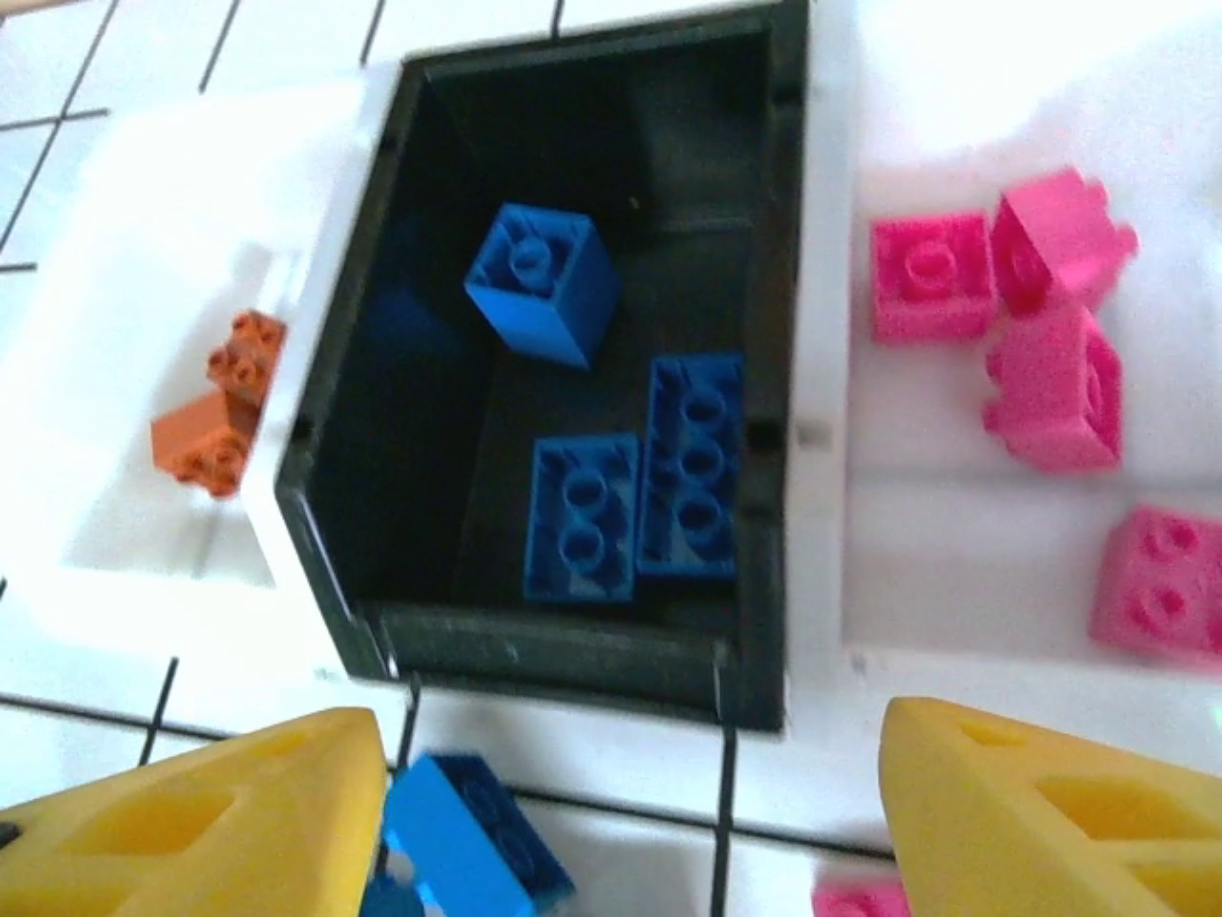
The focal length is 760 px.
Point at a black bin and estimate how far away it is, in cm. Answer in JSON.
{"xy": [556, 660], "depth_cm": 18.8}
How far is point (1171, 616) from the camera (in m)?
0.167
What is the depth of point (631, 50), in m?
0.203
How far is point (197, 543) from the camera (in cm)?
28.2
